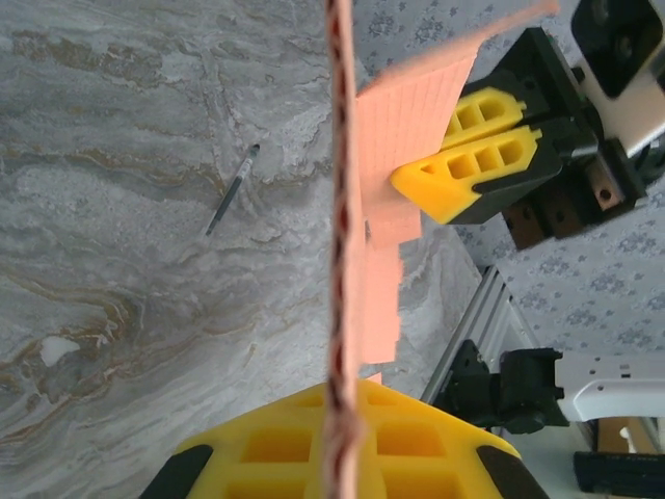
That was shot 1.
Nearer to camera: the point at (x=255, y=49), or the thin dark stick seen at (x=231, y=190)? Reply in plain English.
Going with the thin dark stick seen at (x=231, y=190).
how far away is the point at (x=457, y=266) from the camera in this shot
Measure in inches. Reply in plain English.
Roughly 27.1 inches from the viewpoint.
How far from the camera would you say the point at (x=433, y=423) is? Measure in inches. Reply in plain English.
The camera is 2.7 inches from the point at (x=433, y=423).
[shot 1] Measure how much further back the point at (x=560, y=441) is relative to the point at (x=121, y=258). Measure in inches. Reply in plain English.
The point at (x=560, y=441) is 16.8 inches farther back.
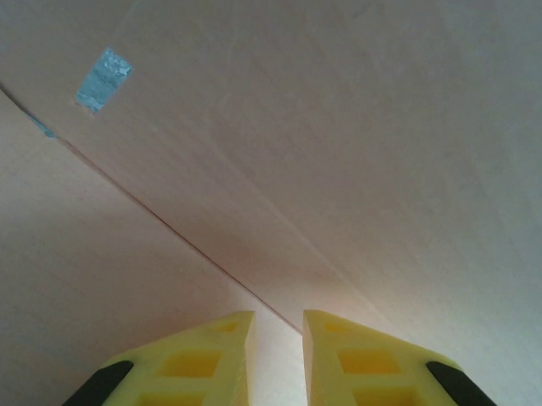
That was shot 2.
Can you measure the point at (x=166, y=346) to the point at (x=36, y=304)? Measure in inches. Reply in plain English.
That's roughly 1.2 inches.
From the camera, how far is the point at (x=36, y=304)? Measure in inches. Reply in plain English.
That's 2.9 inches.
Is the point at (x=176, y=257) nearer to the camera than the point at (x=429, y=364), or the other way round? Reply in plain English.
The point at (x=429, y=364), I think.
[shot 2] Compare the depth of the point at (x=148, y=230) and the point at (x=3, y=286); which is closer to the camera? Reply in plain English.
That would be the point at (x=3, y=286).
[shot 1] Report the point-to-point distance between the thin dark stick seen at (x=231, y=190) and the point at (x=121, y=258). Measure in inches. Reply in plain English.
Close to 4.9 inches.
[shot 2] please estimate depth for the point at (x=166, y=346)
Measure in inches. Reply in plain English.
2.7 inches.
